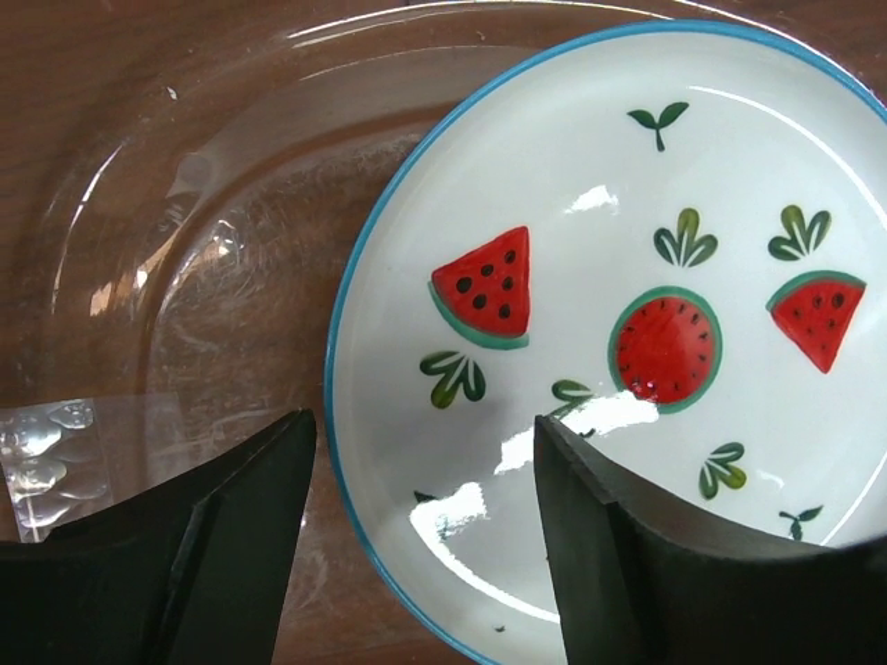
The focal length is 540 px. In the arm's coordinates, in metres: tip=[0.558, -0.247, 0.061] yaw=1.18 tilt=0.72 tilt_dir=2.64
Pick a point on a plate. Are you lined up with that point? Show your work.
Plate: pixel (629, 245)
Spot straight below the gripper: (419, 413)
Gap right in the picture ≈ 0.064 m
Gap up in the picture ≈ 0.050 m
Picture right, in the arm's axes = (cos(yaw), sin(yaw)) = (cos(1.18), sin(1.18)) = (0.381, 0.925)
Picture up, in the arm's axes = (-sin(yaw), cos(yaw)) = (-0.925, 0.381)
Move = gap right × picture right + gap up × picture up = 0.064 × (0.381, 0.925) + 0.050 × (-0.925, 0.381) = (-0.022, 0.078) m
Target = tip + move = (0.558, -0.247) + (-0.022, 0.078) = (0.536, -0.169) m
Length of the move = √((-0.022)² + 0.078²) = 0.081 m
Lined up (within 0.02 m)? 0.081 ≥ 0.02, so no
